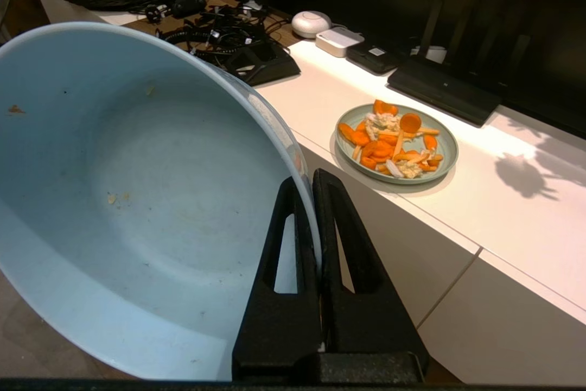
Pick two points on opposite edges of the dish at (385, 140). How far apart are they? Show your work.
Real size: about 19.6 cm
Endpoints: (335, 128), (456, 159)
Size in pixels = sqrt((456 - 335)^2 + (159 - 128)^2) = 125 px
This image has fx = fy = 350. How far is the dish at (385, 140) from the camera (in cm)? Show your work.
Depth = focal length * real size / size in pixels = 350 * 19.6 / 125 = 54.9 cm
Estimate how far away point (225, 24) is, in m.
0.85
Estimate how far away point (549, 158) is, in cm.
58.7
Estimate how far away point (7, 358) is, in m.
0.73
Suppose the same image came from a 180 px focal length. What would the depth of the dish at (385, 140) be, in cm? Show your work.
Depth = focal length * real size / size in pixels = 180 * 19.6 / 125 = 28.2 cm
